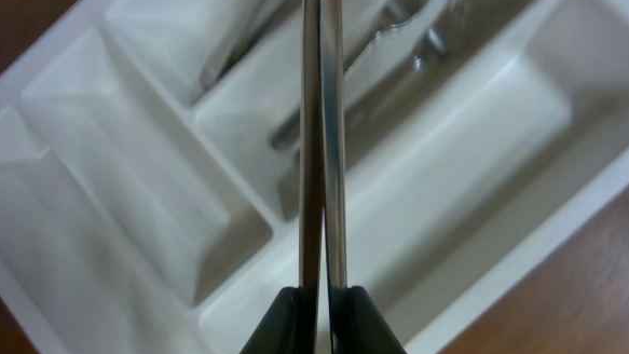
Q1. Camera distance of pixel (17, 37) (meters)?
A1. ~0.322 meters

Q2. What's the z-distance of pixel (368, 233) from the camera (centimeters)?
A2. ~25.8 centimeters

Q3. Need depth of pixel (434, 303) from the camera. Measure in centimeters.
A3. ~21.5 centimeters

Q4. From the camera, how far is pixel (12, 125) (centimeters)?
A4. ~26.8 centimeters

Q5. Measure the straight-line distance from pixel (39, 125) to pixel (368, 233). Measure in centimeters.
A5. ~26.6 centimeters

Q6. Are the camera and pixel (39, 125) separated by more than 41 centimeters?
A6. no

